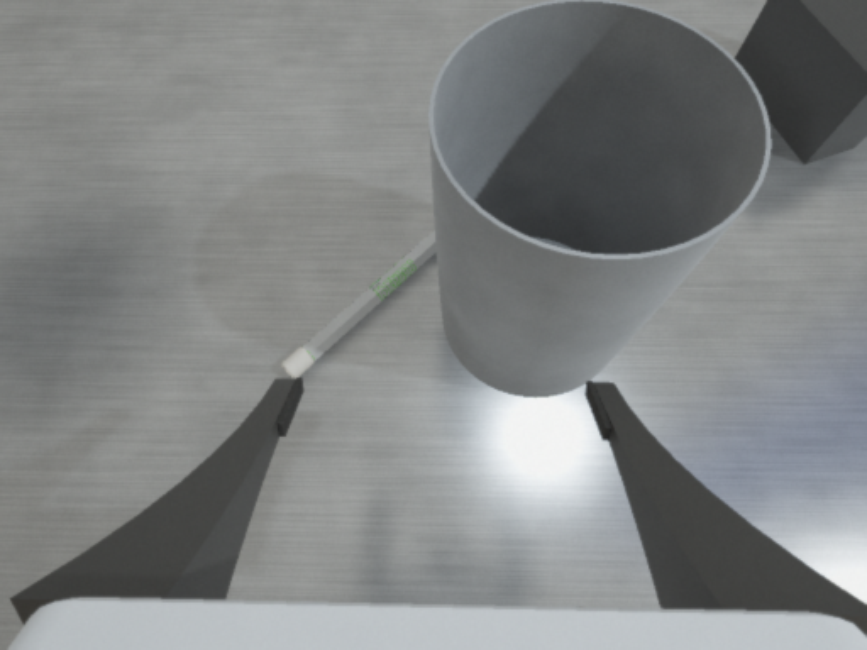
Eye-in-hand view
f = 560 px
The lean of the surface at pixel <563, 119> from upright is 1 degree.
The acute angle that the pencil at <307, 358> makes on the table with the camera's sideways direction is 46 degrees.
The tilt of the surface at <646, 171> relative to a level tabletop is 89 degrees.
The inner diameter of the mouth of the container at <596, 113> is 4in.
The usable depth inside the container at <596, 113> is 5in.
